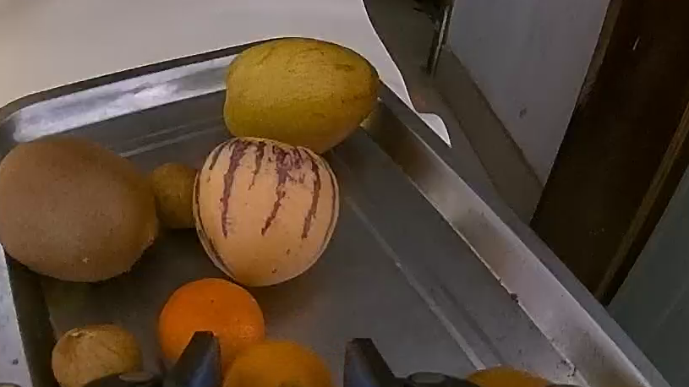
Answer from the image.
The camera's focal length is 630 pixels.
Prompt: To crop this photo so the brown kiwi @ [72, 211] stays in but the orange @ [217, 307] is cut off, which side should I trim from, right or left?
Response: right

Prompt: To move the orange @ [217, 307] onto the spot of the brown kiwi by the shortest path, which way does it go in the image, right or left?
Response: left

